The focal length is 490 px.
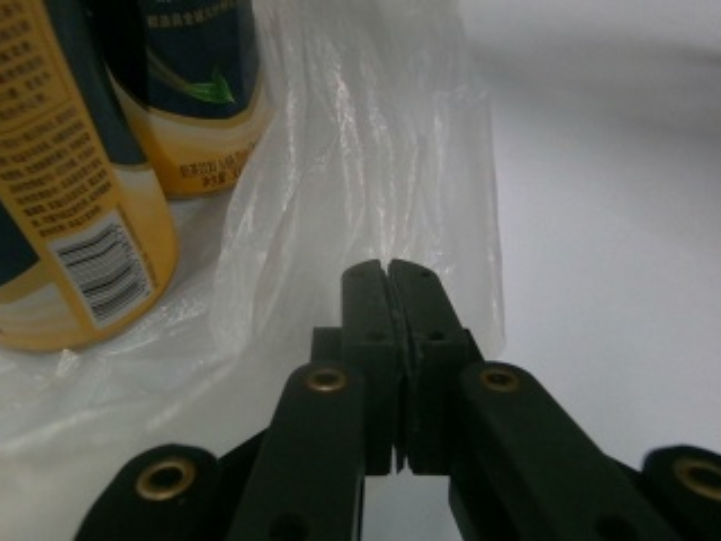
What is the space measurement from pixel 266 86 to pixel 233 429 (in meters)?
0.112

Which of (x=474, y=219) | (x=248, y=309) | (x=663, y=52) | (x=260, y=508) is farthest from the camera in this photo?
(x=663, y=52)

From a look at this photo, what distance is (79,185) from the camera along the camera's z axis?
0.100 m

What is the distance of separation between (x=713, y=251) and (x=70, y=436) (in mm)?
220

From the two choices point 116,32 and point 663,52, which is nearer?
point 116,32

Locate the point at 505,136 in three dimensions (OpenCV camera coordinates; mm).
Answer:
(63, -58, 215)

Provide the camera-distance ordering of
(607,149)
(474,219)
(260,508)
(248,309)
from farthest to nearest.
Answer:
(607,149), (474,219), (248,309), (260,508)

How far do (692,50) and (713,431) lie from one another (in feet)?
0.731

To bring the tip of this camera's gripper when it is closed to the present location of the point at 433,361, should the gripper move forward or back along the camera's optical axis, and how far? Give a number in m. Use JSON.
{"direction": "back", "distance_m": 0.034}

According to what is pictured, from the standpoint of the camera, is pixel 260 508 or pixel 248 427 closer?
pixel 260 508

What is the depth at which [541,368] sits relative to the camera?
152 mm

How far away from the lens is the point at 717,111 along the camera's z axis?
241 mm

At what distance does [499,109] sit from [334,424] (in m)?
0.199

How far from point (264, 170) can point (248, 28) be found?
0.045m

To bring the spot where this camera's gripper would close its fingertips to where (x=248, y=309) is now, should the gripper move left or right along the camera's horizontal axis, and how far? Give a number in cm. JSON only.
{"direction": "left", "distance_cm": 3.7}

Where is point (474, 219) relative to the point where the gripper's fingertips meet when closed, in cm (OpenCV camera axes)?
(3.7, -2.5, 7.0)

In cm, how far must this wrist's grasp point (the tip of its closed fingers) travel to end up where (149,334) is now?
6.2

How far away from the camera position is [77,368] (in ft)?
0.395

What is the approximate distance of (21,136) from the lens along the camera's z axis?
0.276 ft

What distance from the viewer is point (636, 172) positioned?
21.0 cm

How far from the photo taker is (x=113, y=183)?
0.108m

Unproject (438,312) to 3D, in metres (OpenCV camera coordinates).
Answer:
(0.014, 0.008, 0.090)

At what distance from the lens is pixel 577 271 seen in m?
0.176

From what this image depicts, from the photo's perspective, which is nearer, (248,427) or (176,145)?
(248,427)

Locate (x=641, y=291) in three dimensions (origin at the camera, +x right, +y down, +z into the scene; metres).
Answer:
(0.097, 0.007, 0.174)

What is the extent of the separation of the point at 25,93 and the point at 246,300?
76 mm

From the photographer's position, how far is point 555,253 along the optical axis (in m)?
0.180
